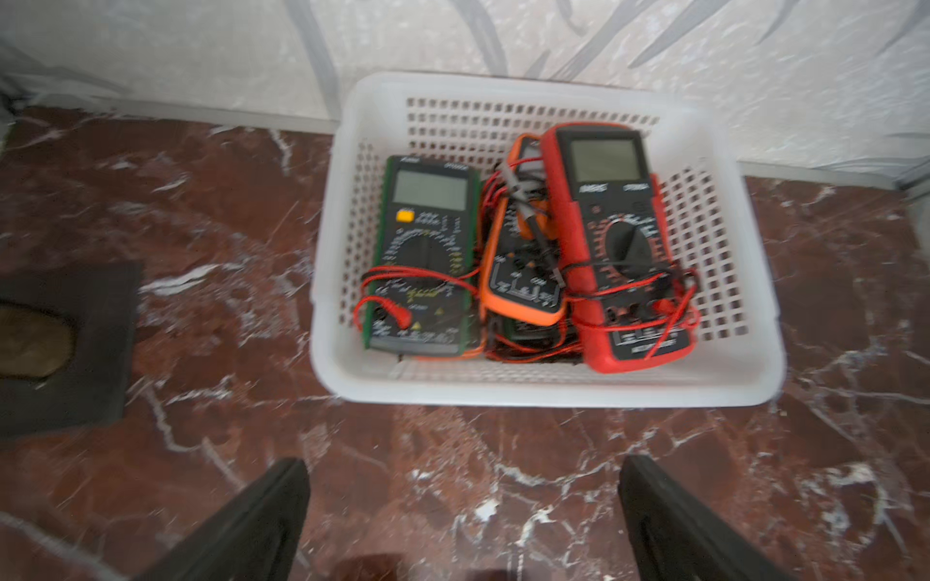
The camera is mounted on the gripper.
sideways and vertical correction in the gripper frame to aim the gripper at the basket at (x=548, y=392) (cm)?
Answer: 5.9 cm right and 7.3 cm down
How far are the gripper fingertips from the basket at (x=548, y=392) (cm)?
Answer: roughly 14.3 cm
